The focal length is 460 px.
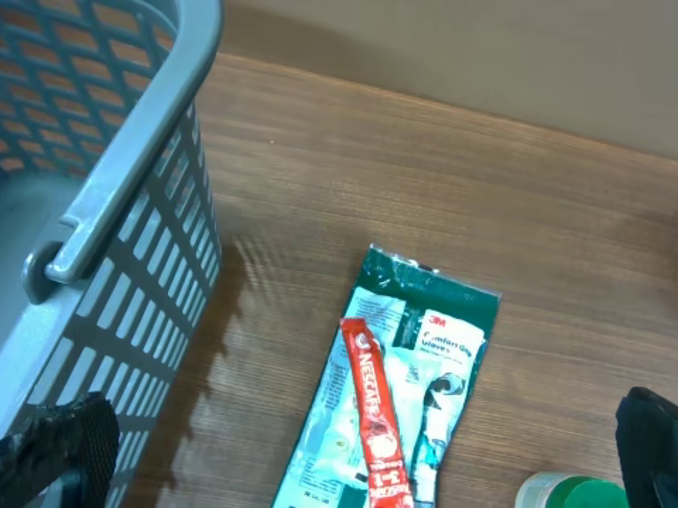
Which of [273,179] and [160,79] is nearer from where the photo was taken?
[160,79]

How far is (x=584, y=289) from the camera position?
45.5 centimetres

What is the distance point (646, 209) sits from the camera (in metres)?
0.49

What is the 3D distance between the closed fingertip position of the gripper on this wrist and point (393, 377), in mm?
295

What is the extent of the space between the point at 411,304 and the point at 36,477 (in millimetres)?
380

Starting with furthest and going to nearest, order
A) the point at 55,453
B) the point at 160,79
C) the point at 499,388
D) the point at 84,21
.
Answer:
the point at 499,388 > the point at 84,21 > the point at 160,79 > the point at 55,453

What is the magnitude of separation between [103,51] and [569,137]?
1.588ft

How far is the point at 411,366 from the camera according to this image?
38.8cm

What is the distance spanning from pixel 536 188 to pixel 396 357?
10.34 inches

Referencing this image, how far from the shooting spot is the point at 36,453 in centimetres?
6.7

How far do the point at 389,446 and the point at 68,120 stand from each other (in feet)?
1.20

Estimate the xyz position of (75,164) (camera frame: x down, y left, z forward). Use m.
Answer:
(-0.085, 0.247, 0.454)

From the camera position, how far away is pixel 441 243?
47.2cm

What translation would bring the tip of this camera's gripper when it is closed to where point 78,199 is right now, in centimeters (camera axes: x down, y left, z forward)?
(-5.3, 9.7, 7.1)

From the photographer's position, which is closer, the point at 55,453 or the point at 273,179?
the point at 55,453

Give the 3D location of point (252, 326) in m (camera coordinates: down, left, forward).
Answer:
(0.067, 0.079, 0.434)

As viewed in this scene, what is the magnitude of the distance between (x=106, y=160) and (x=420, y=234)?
0.35 metres

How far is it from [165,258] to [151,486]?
21.7cm

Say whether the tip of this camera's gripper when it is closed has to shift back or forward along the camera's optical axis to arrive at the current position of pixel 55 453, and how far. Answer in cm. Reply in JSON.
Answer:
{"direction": "back", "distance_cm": 2.0}

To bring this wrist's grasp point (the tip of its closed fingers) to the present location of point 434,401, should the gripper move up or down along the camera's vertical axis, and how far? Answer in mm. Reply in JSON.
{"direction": "down", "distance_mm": 94}

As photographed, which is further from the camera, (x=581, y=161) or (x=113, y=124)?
(x=581, y=161)

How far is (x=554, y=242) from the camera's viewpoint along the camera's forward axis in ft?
1.56

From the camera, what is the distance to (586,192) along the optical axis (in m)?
0.50

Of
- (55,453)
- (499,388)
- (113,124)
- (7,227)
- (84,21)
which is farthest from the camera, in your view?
(7,227)

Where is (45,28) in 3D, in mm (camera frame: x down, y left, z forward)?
(-140, 182, 301)

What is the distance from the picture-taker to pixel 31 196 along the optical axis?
18.27 inches

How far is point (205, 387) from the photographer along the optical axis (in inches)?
16.19
